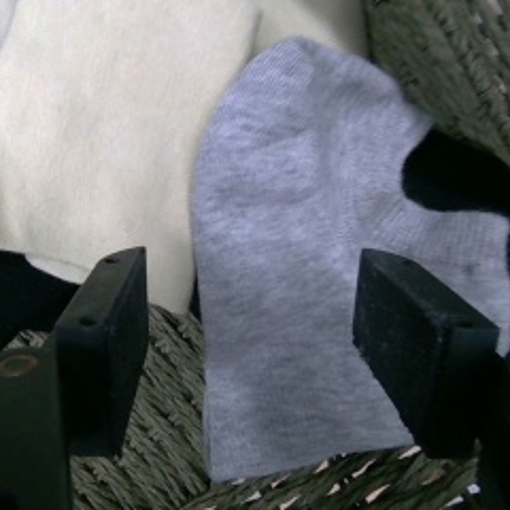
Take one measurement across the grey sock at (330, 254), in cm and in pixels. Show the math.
Physical span ≈ 7.2 cm
Endpoints: (198, 262), (503, 245)
Span in the image = sqrt((503 - 198)^2 + (262 - 245)^2) = 305 px
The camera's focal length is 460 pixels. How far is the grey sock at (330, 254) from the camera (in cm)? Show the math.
Distance from the camera = focal length * physical span / span in the image = 460 * 7.2 / 305 = 10.9 cm
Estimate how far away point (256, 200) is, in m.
0.115
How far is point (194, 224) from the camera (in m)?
0.115
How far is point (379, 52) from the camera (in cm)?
14.6
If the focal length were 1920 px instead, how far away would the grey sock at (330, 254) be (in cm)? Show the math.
Distance from the camera = focal length * physical span / span in the image = 1920 * 7.2 / 305 = 45.3 cm
